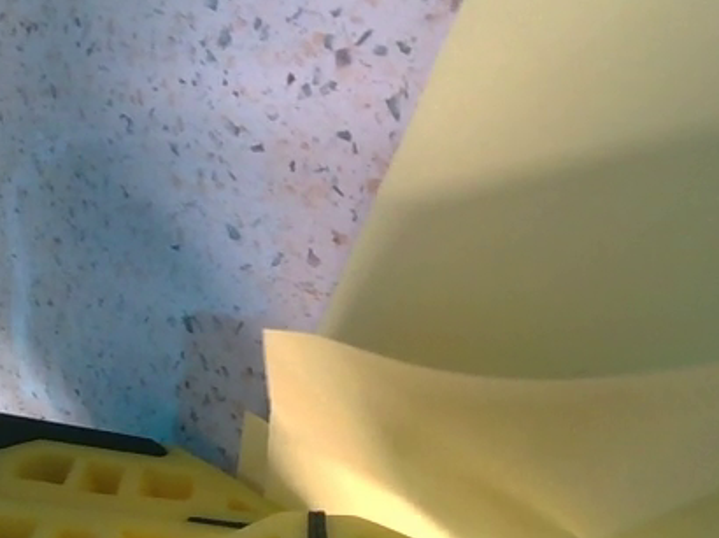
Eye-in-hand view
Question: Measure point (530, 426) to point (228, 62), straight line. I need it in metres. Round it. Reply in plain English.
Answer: The direct distance between point (530, 426) and point (228, 62) works out to 0.08 meters.

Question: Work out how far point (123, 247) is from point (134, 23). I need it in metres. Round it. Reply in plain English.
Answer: The straight-line distance between point (123, 247) and point (134, 23) is 0.05 meters.

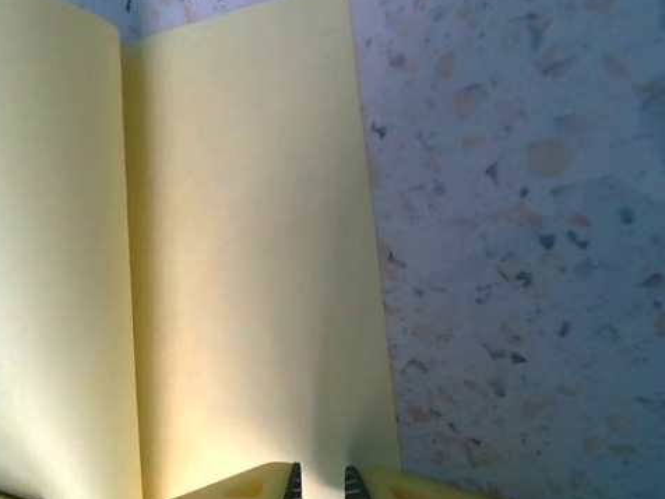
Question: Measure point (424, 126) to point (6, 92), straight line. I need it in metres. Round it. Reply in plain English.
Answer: The direct distance between point (424, 126) and point (6, 92) works out to 0.05 meters.

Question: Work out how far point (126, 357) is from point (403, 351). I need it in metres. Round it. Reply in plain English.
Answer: The straight-line distance between point (126, 357) and point (403, 351) is 0.05 meters.

